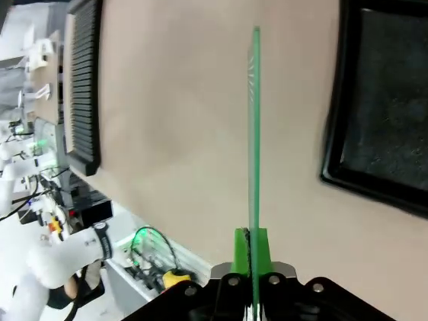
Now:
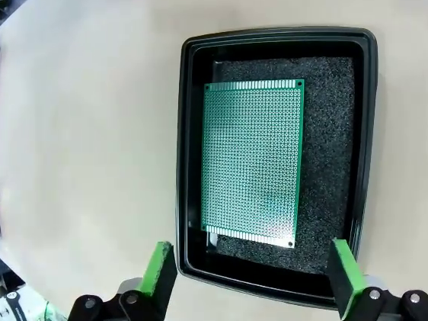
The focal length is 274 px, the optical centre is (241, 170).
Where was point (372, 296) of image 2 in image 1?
on the gripper
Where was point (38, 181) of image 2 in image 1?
[160, 109]
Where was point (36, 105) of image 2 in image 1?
[160, 40]
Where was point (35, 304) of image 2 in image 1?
[124, 234]
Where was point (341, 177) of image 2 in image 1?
out of view
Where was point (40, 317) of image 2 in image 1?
[127, 246]
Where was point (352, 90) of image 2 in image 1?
out of view
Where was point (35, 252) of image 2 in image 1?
[145, 178]
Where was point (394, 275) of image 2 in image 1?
out of view
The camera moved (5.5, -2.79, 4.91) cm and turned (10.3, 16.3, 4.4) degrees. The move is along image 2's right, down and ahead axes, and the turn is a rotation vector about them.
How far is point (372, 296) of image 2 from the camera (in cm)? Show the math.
Same point in image 1: it moves with the camera, so can't triangulate
Estimated depth ≈ 8.5 cm
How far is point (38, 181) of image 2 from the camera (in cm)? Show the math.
Same point in image 1: (160, 109)
Lens distortion: too large to triangulate
Estimated depth ≈ 34.4 cm
